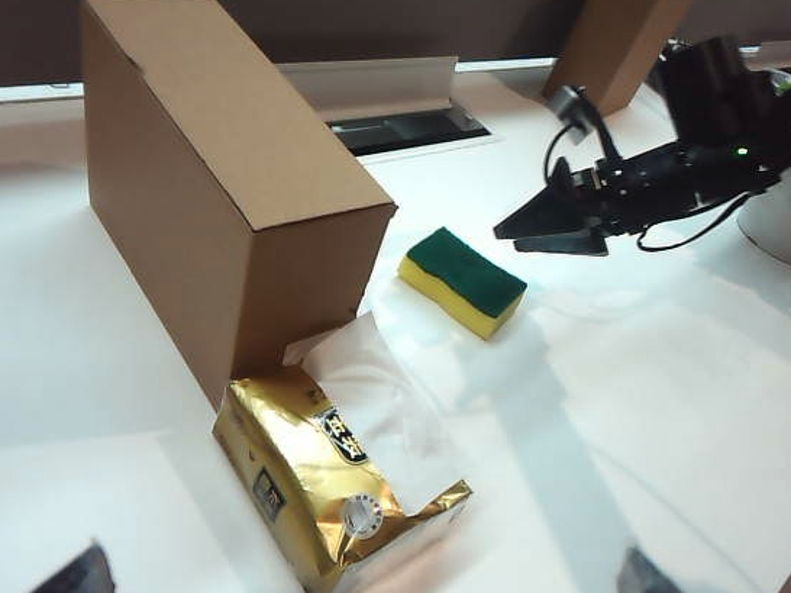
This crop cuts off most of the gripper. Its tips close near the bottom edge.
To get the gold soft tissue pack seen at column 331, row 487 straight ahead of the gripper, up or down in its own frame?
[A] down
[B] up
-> [A]
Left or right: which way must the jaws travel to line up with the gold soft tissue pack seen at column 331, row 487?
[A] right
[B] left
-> [B]
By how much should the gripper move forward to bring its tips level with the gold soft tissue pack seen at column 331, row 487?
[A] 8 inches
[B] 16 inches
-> [A]
